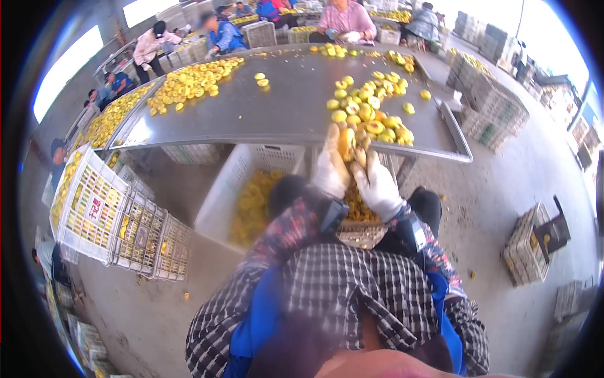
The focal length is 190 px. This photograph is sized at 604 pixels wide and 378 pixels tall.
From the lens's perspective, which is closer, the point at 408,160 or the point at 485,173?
the point at 408,160

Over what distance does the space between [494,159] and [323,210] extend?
1675mm

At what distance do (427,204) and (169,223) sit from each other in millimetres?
1123

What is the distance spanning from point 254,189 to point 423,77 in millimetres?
1294

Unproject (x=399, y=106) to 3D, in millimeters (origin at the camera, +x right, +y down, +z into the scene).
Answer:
(397, -427, 828)

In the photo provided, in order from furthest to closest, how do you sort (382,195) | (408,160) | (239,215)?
(239,215) → (408,160) → (382,195)

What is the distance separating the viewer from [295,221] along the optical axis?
0.365 metres

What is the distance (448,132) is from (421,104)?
20.7 cm

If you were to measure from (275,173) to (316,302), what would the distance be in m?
0.948

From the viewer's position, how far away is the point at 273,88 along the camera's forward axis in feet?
3.017

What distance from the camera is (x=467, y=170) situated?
3.566 ft

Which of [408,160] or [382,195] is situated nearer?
[382,195]

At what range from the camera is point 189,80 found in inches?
42.19

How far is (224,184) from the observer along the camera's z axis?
0.874 metres

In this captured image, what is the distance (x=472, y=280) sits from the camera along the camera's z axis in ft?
2.427

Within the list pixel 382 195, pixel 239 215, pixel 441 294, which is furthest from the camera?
pixel 239 215

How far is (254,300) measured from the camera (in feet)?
0.642

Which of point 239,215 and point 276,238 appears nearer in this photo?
point 276,238

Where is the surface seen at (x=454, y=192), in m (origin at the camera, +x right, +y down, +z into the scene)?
(0.861, -0.004, 1.010)

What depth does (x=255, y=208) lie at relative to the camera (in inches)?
38.17

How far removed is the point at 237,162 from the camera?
0.927 m

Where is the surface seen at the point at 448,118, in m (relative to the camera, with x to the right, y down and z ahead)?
(0.643, -0.366, 0.750)

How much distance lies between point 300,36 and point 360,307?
3.166m
